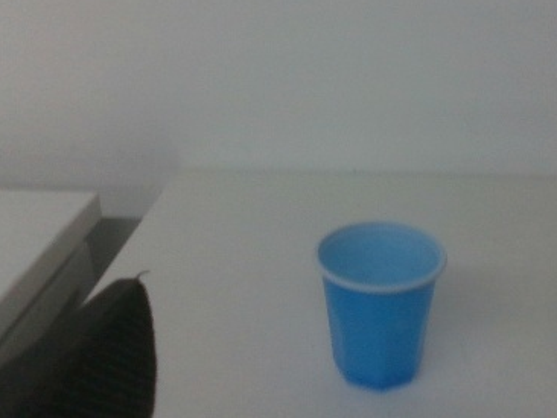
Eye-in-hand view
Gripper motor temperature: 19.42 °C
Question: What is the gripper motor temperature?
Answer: 19.42 °C

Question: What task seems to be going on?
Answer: Possibly picking up the cup.

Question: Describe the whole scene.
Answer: A blue cup stands upright on a pale, mostly bare surface in front of a plain light wall. Another white surface is at the left, beyond a gap. A dark, blurry shape, probably part of the gripper, fills the lower left corner.

Question: Need to know how long the cup near 381,304 is before moving on. (Unit: centimeters) No need to be exact.
Answer: 9 cm

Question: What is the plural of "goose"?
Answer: Geese

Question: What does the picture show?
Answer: A blue cup stands on a plain white surface, with a dark object at the lower left edge.

